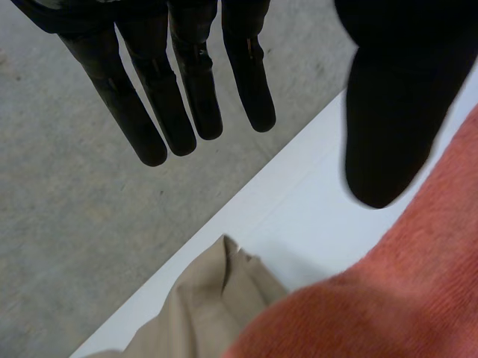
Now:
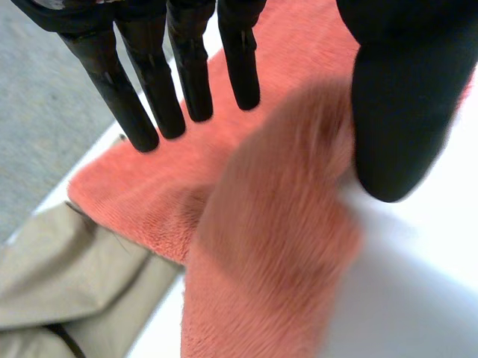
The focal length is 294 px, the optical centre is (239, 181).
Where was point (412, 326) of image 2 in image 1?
out of view
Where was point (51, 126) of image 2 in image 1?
[152, 220]
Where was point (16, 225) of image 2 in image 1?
[100, 319]
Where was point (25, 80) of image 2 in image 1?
[139, 177]
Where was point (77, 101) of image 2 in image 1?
[179, 197]
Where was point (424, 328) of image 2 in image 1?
out of view
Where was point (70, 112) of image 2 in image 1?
[171, 207]
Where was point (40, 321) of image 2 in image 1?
out of view
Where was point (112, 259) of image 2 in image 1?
out of view
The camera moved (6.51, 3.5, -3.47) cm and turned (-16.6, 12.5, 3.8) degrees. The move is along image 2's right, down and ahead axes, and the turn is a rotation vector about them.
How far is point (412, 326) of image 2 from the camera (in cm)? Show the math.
Same point in image 1: out of view, so can't triangulate
Depth by eye ~ 11.8 cm
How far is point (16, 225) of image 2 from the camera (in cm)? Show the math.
Same point in image 1: (100, 319)
Lens distortion: small
Without the rotation = (100, 319) rotated by (16.6, -12.5, -3.8) degrees = (38, 247)
Disparity in x = 38 - 16 = 22 px
Pixels from centre = 38 - 239 = -201 px
Depth = (focal length * move right - pixels from centre * move ahead) / disparity = (294 * 6.51 - (-201) * (-3.47)) / 22 = (1913.94 - 697.47) / 22 = 1216.47 / 22 = 55.3 cm
